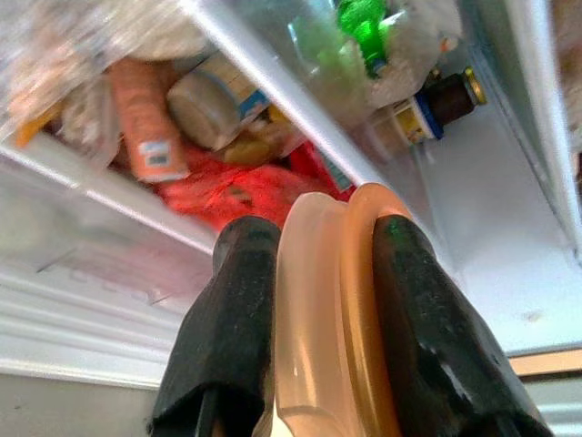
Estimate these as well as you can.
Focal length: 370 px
Depth comparison of the point at <213, 178> and the point at <35, 307>: the farther is the point at <35, 307>.
Depth comparison of the point at <132, 165> and the point at <48, 298>: the farther is the point at <48, 298>.
Depth comparison of the point at <543, 209> and the point at <96, 386>: the farther is the point at <96, 386>.
The camera is separated from the point at <423, 138> by 57.0 cm.
The direct distance between the point at <213, 178> and the point at <48, 298> works out to 34.4 cm.
The direct distance between the point at <543, 209> and the point at <35, 307> works out to 71.1 cm.
